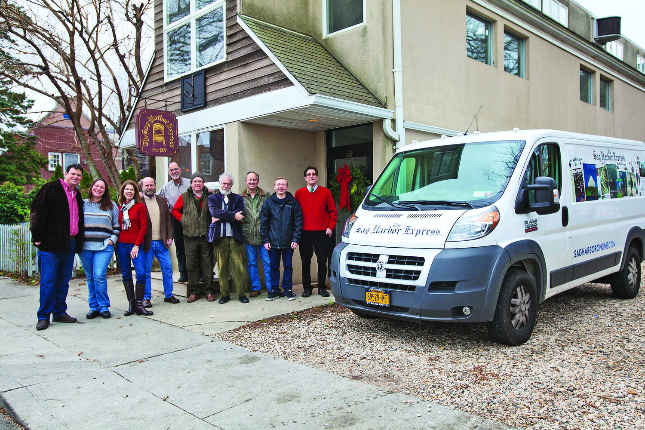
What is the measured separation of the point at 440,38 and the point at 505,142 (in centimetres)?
526

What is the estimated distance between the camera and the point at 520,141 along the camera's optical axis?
17.1 ft

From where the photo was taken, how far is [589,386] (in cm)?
382

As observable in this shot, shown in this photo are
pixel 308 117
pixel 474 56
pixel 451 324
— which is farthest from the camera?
pixel 474 56

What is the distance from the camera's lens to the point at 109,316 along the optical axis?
6.59 metres

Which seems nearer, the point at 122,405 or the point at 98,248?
the point at 122,405

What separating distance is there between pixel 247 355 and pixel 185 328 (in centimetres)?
146

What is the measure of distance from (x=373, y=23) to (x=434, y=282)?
5.90m

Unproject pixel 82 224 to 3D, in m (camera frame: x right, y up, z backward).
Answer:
(-3.13, -0.13, -6.35)

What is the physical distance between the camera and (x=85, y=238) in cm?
638

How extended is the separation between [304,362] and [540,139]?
11.3 feet

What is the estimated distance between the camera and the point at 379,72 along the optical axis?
28.5 ft

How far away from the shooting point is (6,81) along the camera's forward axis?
13.6 meters

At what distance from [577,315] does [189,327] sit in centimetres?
481

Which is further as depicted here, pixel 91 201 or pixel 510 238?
pixel 91 201

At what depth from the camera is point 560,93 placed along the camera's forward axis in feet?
44.2

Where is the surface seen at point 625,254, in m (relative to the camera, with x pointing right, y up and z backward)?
(4.15, -0.54, -6.68)

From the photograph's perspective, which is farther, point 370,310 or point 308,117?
point 308,117

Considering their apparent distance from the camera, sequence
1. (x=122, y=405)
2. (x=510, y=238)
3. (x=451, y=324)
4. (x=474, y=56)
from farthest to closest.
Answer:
(x=474, y=56), (x=451, y=324), (x=510, y=238), (x=122, y=405)

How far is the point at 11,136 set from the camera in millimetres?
15875

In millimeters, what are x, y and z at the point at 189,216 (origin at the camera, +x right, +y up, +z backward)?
(-1981, -29, -7270)

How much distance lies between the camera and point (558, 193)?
535 cm

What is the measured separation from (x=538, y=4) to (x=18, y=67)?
14.0 metres
